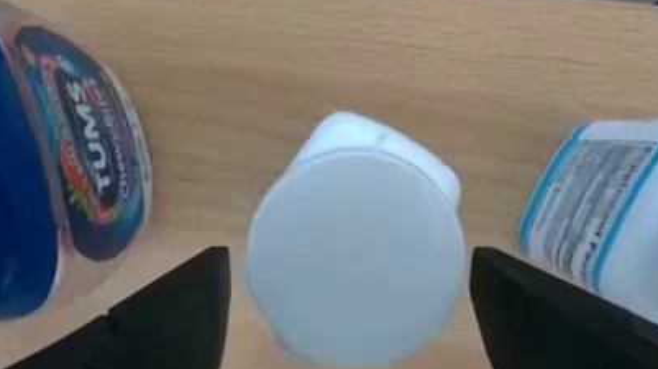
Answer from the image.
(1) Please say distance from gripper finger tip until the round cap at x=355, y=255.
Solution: approx. 21 millimetres
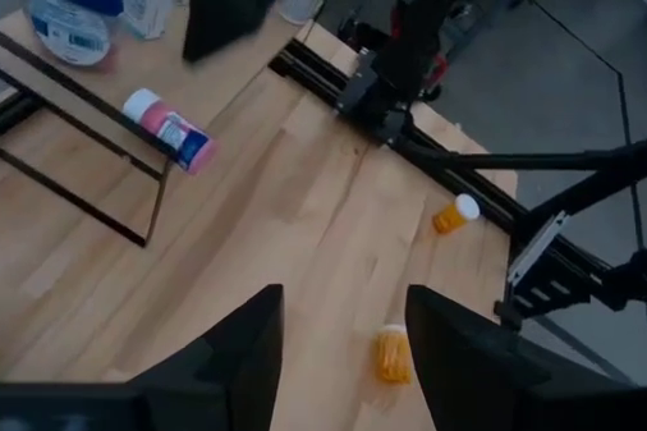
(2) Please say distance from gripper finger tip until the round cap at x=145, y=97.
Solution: approx. 314 millimetres
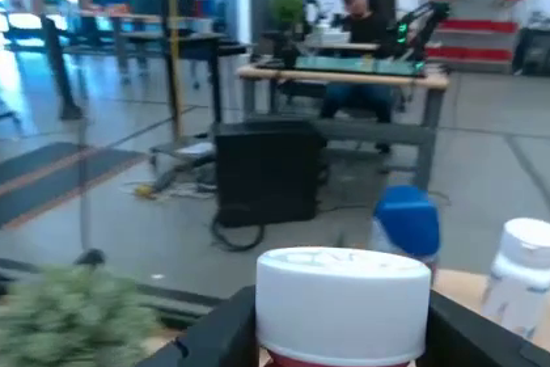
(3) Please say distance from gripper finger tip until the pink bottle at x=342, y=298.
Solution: approx. 30 millimetres
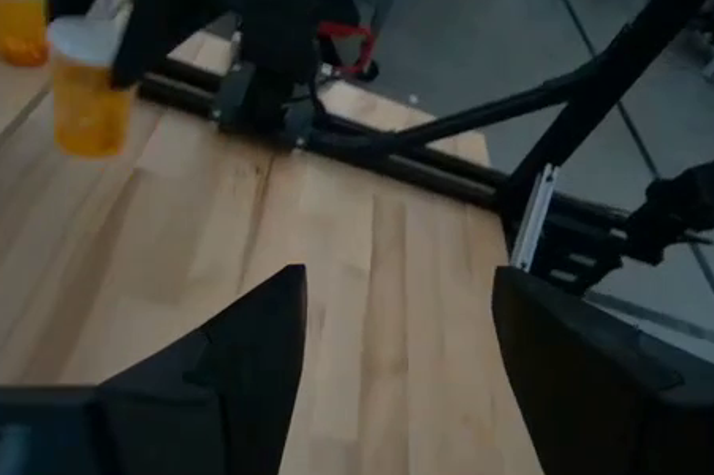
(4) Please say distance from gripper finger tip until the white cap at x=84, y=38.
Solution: approx. 234 millimetres
